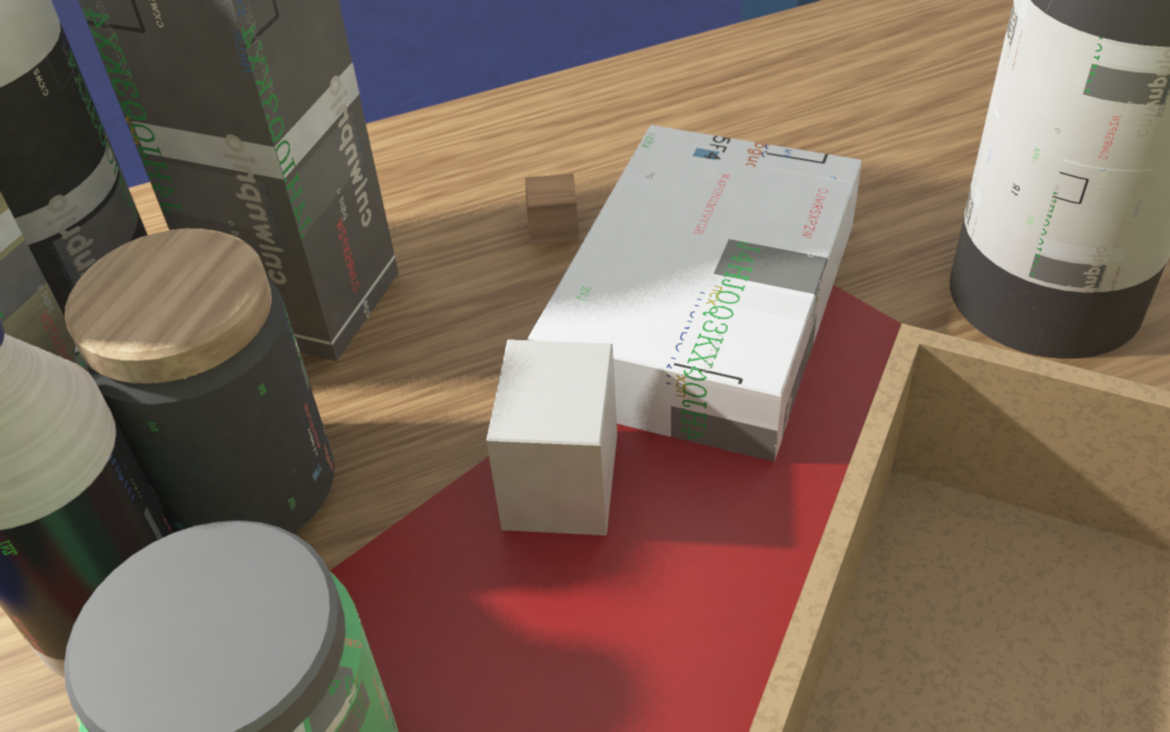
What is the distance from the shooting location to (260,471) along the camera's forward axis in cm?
42.8

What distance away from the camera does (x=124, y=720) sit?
30.5cm

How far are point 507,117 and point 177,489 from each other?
32.9 centimetres

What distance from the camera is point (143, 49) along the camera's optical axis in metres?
0.437

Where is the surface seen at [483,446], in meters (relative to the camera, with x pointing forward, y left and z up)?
(0.494, 0.044, -0.034)

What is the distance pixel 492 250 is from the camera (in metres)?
0.586

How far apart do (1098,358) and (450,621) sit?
307 mm

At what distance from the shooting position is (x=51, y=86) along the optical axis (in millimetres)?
443

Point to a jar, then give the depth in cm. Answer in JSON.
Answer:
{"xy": [204, 379], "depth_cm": 39.2}

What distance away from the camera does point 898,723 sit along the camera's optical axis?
0.392m

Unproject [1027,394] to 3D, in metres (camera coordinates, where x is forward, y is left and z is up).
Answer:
(0.413, -0.159, -0.010)

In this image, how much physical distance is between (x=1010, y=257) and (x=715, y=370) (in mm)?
142

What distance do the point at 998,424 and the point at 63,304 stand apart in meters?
0.384

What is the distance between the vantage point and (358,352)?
538mm

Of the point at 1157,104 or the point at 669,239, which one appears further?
the point at 669,239

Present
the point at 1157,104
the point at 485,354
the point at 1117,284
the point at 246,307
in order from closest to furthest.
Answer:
the point at 246,307 < the point at 1157,104 < the point at 1117,284 < the point at 485,354

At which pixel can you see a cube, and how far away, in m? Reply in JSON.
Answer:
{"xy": [551, 209], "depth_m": 0.571}

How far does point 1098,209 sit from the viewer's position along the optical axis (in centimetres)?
45.4
